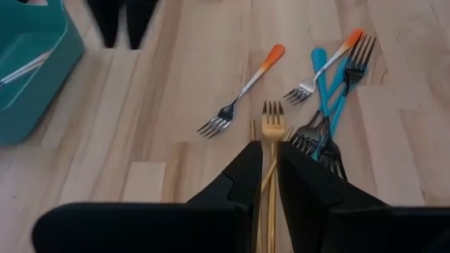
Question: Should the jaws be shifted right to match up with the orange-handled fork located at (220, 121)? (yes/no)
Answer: No.

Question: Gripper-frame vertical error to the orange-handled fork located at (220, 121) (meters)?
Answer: 0.066 meters down.

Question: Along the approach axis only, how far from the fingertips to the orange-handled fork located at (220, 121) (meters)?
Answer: 0.200 meters.

